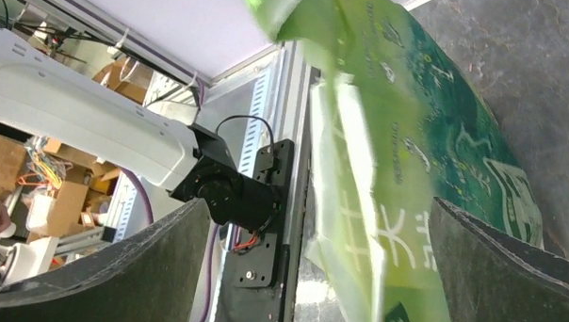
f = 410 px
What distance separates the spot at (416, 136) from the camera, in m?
The camera is 0.206 meters from the spot at (416, 136).
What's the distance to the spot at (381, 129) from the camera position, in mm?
The camera is 190 millimeters from the spot at (381, 129).
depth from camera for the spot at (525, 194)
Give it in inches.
10.7 inches or so.
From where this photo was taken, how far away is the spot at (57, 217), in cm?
281.6 centimeters, roughly.
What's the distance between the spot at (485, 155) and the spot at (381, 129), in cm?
Around 10.3 centimeters.
